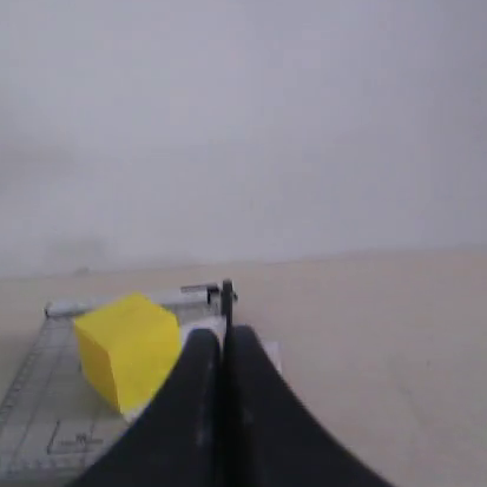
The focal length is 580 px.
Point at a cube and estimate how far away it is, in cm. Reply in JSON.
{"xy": [130, 341], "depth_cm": 43.0}
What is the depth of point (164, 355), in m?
0.454
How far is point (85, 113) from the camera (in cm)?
66.1
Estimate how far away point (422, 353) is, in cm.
53.6
